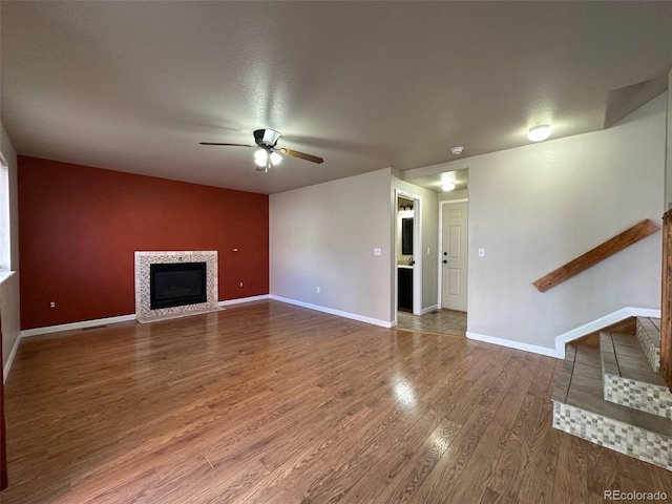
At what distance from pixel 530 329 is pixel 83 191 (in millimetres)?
6687

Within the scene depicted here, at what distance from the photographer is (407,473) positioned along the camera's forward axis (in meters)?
1.60

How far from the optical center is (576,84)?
2.10 meters

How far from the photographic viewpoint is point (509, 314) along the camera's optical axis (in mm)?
3557

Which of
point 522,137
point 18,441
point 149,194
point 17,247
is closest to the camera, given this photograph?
point 18,441

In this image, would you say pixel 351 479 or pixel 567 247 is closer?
pixel 351 479

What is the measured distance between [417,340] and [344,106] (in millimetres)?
3071

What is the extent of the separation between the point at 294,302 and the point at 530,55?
18.1 ft

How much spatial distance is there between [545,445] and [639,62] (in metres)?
2.62

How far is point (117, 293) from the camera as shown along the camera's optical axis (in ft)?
15.5

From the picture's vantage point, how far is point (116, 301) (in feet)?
15.5

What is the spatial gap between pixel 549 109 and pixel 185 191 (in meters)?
5.65

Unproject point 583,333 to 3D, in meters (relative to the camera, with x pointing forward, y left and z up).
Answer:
(3.03, -2.69, -0.89)

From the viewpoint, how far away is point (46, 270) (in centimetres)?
408

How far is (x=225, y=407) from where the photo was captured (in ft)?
7.38

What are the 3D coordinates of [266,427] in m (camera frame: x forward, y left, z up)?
(2.00, 0.50, -1.27)

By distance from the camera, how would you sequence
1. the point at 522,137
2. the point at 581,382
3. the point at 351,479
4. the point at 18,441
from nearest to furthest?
the point at 351,479 < the point at 18,441 < the point at 581,382 < the point at 522,137

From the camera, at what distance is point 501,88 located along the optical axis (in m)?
2.15

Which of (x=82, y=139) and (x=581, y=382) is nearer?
(x=581, y=382)

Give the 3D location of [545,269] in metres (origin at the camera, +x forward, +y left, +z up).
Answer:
(3.28, -2.47, -0.20)

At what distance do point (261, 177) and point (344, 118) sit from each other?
9.17 feet

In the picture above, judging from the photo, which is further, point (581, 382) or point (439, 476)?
point (581, 382)

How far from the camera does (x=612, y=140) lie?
2.85 meters
